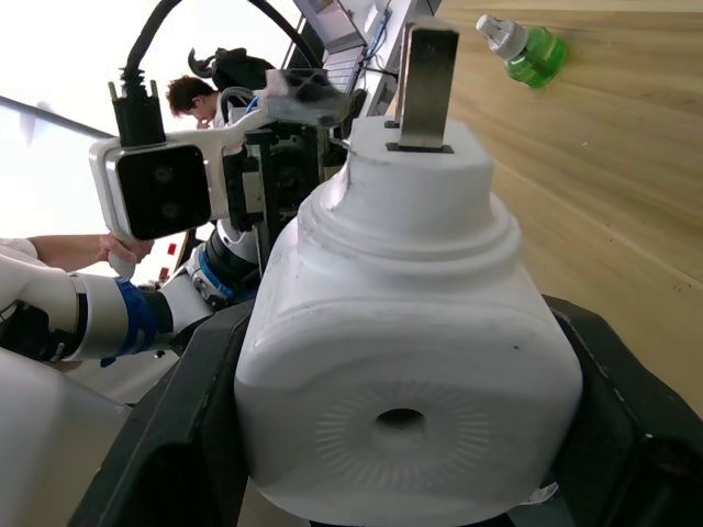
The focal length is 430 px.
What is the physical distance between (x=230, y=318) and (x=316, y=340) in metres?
0.026

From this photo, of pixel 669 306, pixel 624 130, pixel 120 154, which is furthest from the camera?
pixel 624 130

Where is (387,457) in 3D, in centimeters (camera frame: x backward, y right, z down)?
(-7.6, 0.6, 3.4)

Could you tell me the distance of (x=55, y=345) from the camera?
285mm

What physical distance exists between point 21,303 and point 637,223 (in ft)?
1.281

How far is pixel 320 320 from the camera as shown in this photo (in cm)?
6.1

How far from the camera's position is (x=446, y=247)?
0.208 feet

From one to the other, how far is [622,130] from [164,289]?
0.357m

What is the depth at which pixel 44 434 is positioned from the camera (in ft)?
0.722

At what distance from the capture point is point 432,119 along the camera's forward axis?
0.065 m

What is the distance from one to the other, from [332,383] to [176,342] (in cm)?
30.8

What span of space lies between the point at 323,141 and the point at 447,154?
0.443 feet

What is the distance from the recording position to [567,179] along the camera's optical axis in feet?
1.000

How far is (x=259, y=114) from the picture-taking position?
0.663 feet

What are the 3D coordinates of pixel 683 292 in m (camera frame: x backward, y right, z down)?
(-0.230, 0.181, 0.015)

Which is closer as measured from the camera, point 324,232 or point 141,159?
point 324,232

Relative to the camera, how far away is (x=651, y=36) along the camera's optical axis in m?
0.279

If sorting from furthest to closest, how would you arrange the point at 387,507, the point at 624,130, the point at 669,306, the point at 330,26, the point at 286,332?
1. the point at 330,26
2. the point at 624,130
3. the point at 669,306
4. the point at 387,507
5. the point at 286,332

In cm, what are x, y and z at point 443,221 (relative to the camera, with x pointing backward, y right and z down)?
(-6.2, 1.3, -0.6)

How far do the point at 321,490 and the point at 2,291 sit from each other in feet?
0.937

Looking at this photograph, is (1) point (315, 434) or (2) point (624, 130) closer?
(1) point (315, 434)

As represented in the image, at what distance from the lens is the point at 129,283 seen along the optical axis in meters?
0.341

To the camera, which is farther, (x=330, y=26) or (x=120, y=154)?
(x=330, y=26)
